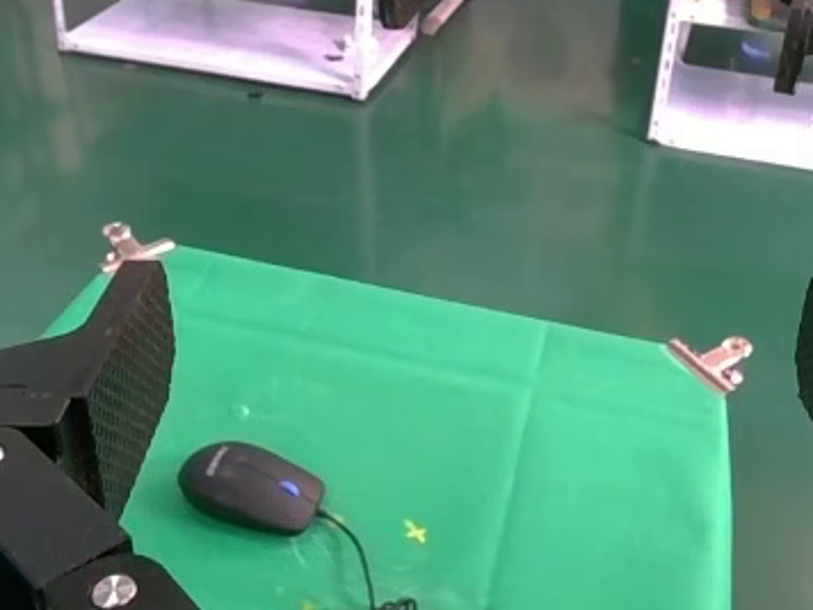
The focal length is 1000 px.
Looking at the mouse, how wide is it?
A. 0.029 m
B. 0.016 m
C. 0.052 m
C
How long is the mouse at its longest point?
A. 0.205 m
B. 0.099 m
B
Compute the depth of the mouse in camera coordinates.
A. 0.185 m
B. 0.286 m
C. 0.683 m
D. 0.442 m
C
